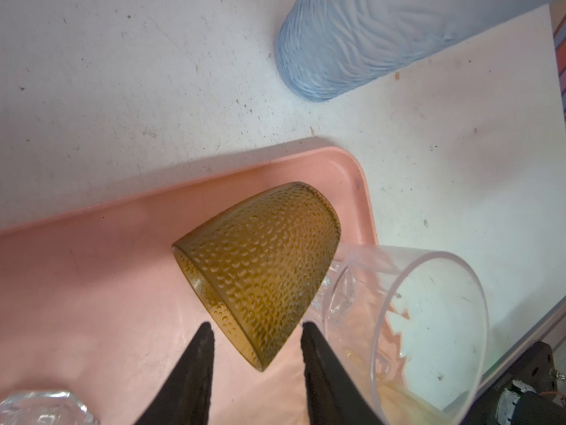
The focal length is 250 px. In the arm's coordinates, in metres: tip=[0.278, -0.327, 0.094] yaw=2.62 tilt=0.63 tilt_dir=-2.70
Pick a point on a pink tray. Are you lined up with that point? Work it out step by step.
Pink tray: pixel (63, 303)
Where the gripper would land if lowered straight down: (254, 339)
Gap right in the picture ≈ -0.080 m
Gap up in the picture ≈ -0.002 m
Picture right, in the arm's axes = (cos(yaw), sin(yaw)) = (cos(2.62), sin(2.62)) = (-0.867, 0.498)
Picture up, in the arm's axes = (-sin(yaw), cos(yaw)) = (-0.498, -0.867)
Move = gap right * picture right + gap up * picture up = -0.080 * (-0.867, 0.498) + (-0.002) * (-0.498, -0.867) = (0.070, -0.038) m
Goal = tip + move = (0.278, -0.327) + (0.070, -0.038) = (0.348, -0.365) m
Distance to move = sqrt(0.070^2 + (-0.038)^2) = 0.080 m
Lined up (within 0.02 m)? 0.080 >= 0.02, so no
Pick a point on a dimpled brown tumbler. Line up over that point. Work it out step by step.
Dimpled brown tumbler: pixel (254, 259)
Where the gripper would land if lowered straight down: (254, 339)
Gap right in the picture ≈ 0.003 m
Gap up in the picture ≈ 0.027 m
Picture right, in the arm's axes = (cos(yaw), sin(yaw)) = (cos(2.62), sin(2.62)) = (-0.867, 0.498)
Picture up, in the arm's axes = (-sin(yaw), cos(yaw)) = (-0.498, -0.867)
Move = gap right * picture right + gap up * picture up = 0.003 * (-0.867, 0.498) + 0.027 * (-0.498, -0.867) = (-0.016, -0.022) m
Goal = tip + move = (0.278, -0.327) + (-0.016, -0.022) = (0.262, -0.349) m
Distance to move = sqrt((-0.016)^2 + (-0.022)^2) = 0.027 m
Lined up to begin with (within 0.02 m)? 0.027 >= 0.02, so no
